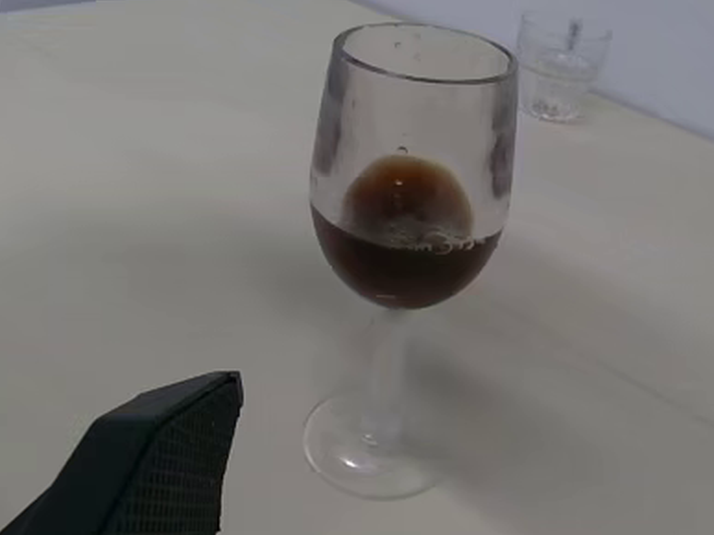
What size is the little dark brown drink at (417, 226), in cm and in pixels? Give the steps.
Real size ~ 5.1 cm
Edges: (346, 282), (462, 191)
Size in the image = sqrt((462 - 346)**2 + (282 - 191)**2) = 147 px
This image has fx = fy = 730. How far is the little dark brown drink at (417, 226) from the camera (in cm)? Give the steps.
Distance = focal length * real size / size in the image = 730 * 5.1 / 147 = 25.3 cm
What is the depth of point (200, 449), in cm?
8.7
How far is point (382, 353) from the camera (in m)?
0.293
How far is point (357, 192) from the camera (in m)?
0.232
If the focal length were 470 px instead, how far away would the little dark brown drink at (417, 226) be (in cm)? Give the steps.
Distance = focal length * real size / size in the image = 470 * 5.1 / 147 = 16.3 cm
